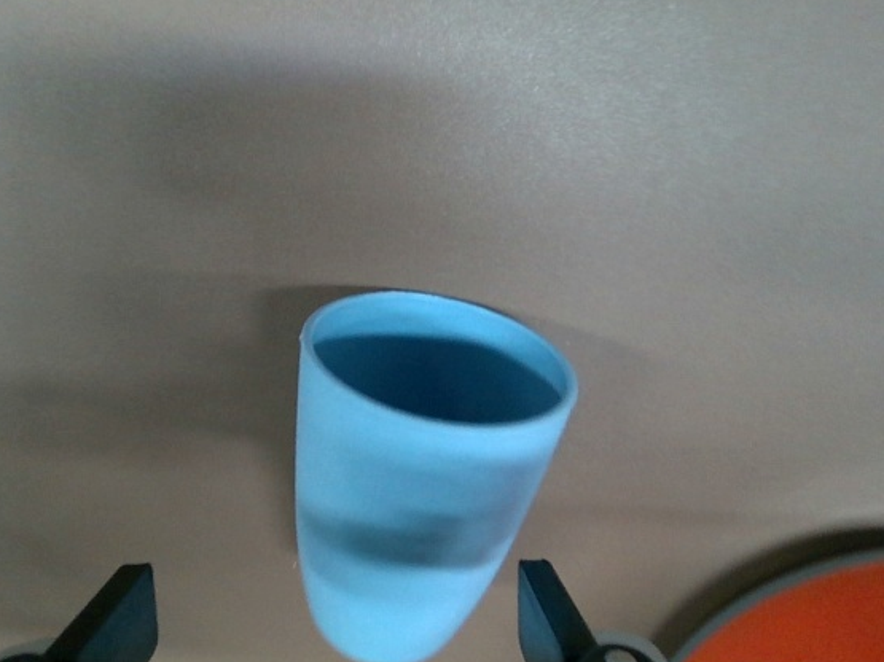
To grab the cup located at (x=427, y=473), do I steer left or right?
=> right
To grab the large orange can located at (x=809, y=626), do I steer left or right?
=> right
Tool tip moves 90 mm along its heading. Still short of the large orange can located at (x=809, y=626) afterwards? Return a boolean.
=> False
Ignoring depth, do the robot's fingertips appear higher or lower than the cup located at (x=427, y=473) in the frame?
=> Lower
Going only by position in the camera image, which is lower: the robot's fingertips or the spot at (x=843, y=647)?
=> The spot at (x=843, y=647)
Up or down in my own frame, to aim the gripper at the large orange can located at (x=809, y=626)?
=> down
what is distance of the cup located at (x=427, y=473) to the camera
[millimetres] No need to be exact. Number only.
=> 150
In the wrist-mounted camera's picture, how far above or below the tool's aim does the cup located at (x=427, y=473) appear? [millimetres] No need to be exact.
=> 30 up
